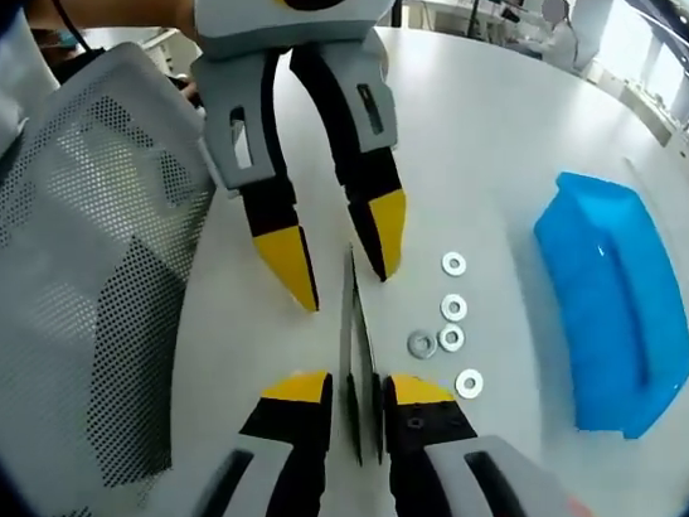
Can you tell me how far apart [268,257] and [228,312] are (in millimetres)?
54

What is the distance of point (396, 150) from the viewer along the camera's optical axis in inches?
7.99

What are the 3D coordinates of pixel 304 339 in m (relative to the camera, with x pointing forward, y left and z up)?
(0.134, 0.021, -0.042)

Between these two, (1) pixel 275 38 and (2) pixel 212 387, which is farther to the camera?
(2) pixel 212 387

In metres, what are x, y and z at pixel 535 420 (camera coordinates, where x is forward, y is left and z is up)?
(0.100, -0.106, -0.093)

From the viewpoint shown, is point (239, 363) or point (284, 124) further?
point (284, 124)

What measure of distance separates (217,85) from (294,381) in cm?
12.3

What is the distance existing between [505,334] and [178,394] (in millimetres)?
191

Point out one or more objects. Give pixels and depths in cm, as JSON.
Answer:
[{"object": "tweezers", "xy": [362, 338], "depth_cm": 13.3}]

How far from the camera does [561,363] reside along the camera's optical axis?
11.4 centimetres

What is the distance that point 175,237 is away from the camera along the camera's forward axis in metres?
0.174

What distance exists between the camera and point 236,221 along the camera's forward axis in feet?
0.569

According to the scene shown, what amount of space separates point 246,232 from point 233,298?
0.046 metres

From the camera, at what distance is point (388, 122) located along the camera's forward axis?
0.367 feet

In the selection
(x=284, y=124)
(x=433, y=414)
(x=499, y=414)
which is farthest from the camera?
(x=284, y=124)

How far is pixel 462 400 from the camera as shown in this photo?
11.3cm

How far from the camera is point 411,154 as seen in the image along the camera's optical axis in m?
0.200

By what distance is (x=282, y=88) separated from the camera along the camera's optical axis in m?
0.274
